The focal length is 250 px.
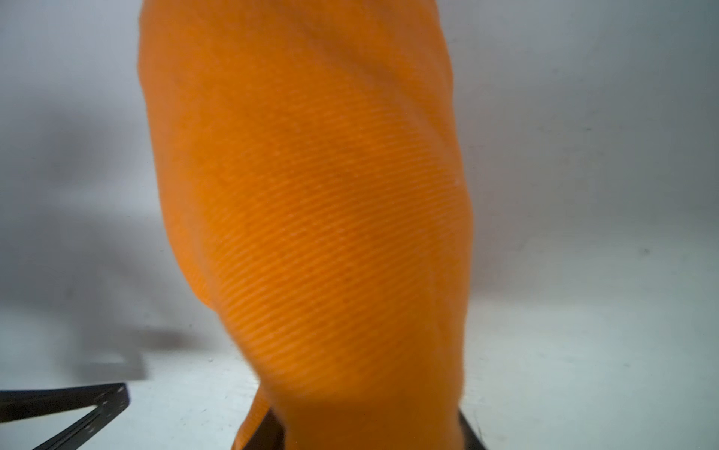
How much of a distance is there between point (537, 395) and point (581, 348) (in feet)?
0.10

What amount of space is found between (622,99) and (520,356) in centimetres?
13.2

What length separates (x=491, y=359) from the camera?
13.7cm

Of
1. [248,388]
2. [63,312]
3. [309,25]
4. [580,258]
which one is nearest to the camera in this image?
[309,25]

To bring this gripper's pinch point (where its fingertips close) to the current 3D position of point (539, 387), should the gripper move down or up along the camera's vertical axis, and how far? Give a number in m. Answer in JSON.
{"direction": "down", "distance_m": 0.031}

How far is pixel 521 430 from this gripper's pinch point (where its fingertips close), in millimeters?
110

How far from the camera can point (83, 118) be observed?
176 millimetres

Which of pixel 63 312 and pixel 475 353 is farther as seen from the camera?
pixel 63 312

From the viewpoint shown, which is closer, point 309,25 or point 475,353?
point 309,25

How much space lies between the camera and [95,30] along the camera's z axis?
178 mm

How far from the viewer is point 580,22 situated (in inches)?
5.04

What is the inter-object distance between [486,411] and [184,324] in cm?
19.3

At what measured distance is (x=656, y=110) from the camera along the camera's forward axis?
12.3 cm

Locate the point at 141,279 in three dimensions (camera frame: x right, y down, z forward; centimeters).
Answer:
(-14.9, 3.6, 17.2)

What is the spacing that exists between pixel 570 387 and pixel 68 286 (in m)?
0.33

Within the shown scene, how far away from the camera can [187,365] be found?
17.0 centimetres

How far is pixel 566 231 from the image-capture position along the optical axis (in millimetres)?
130

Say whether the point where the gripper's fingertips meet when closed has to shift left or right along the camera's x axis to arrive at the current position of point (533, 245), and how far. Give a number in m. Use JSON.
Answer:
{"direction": "right", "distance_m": 0.091}

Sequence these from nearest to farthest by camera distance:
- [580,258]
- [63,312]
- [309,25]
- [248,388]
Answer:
1. [309,25]
2. [580,258]
3. [248,388]
4. [63,312]

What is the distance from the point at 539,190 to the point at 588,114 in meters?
0.04

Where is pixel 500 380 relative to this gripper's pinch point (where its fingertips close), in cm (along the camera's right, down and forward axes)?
(7.6, 2.9, 4.2)

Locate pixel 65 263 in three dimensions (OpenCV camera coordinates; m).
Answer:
(-0.212, 0.027, 0.182)

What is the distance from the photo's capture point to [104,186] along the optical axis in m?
0.17

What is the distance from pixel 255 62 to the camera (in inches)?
2.08

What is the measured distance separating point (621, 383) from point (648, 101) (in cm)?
13.1

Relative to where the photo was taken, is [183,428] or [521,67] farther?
[183,428]

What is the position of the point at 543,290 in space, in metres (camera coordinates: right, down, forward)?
(0.097, 0.033, 0.132)
